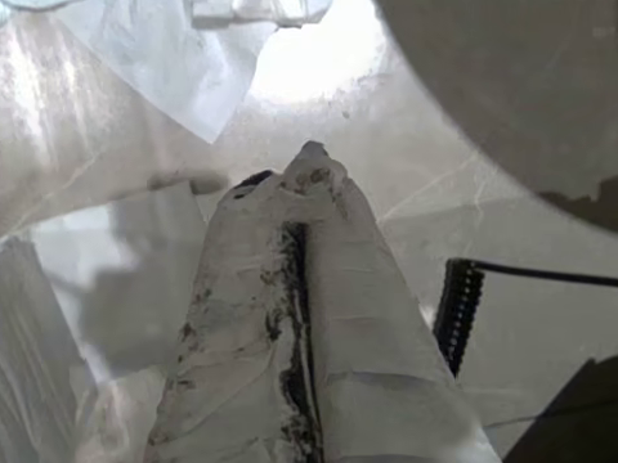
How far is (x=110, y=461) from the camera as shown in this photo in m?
0.622

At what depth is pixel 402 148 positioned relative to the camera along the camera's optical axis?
573mm

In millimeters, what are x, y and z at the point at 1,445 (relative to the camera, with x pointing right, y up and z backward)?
(-120, -84, -314)

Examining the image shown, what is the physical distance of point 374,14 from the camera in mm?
571

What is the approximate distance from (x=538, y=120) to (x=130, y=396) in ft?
1.135

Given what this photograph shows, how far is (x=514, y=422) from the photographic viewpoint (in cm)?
62.6

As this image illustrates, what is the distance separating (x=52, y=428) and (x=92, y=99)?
0.860ft

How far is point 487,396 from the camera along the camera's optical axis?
24.46 inches

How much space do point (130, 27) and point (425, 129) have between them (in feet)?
0.691

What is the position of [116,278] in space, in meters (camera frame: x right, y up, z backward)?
(-0.140, -0.034, -0.597)

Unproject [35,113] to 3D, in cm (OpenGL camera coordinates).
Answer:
(-19.3, 8.3, -57.3)

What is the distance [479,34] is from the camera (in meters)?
0.570

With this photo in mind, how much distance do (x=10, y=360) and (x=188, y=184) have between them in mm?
244

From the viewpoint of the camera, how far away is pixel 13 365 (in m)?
0.369

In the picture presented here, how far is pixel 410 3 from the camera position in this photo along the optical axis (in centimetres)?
56.9

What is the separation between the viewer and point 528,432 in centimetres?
62.9
